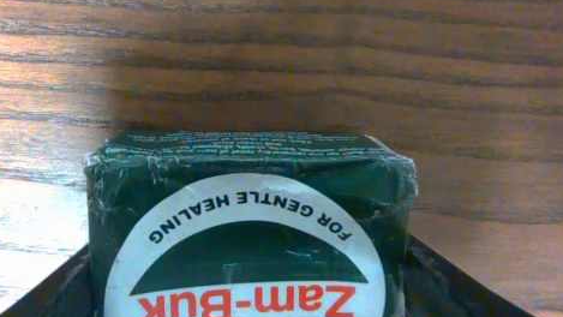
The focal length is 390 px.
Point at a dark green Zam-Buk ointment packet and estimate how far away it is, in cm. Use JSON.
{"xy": [249, 225], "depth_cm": 7.1}
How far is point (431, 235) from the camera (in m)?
0.101
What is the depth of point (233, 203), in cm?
7.1
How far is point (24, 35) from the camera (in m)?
0.089
